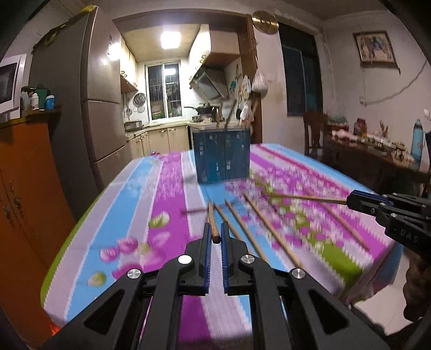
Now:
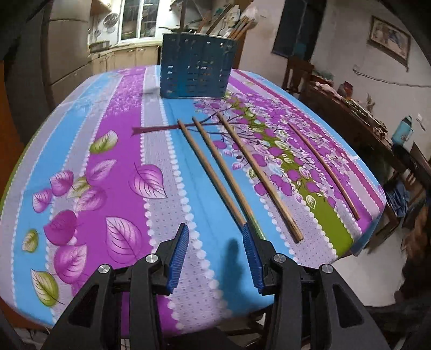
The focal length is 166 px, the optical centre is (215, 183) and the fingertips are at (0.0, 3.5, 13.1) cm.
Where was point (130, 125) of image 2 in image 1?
[178, 208]
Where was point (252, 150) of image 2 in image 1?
[270, 218]
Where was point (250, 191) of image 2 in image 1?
[268, 248]
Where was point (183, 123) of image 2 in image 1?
[218, 205]
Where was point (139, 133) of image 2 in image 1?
[185, 215]
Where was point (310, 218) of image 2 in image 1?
[318, 261]
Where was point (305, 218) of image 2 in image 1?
[313, 261]
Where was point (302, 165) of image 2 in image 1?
[312, 220]
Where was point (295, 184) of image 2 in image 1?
[306, 237]
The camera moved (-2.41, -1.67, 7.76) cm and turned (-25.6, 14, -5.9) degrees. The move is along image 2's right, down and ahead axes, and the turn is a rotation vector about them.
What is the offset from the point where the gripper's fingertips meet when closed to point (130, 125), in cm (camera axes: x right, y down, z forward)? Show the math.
Match in image 1: (178, 208)
Lens distortion: too large to triangulate
Depth ≈ 22.1 cm
Right of the camera ≈ -13.0 cm
Down from the camera ≈ -8.9 cm
Offset = (right, down, depth) - fingertips = (-13.0, -8.9, 22.1) - (0.0, 3.5, 13.1) = (-13.0, -12.4, 9.0) cm
Between the fingers? no
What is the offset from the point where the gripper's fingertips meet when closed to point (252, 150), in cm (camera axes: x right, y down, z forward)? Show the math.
Match in image 1: (270, 218)
Lens distortion: too large to triangulate
Depth ≈ 22.6 cm
Right of the camera ≈ 5.2 cm
Down from the camera ≈ -4.6 cm
Offset = (right, down, depth) - fingertips = (5.2, -4.6, 22.6) - (0.0, 3.5, 13.1) = (5.2, -8.1, 9.5) cm
Between the fingers? no
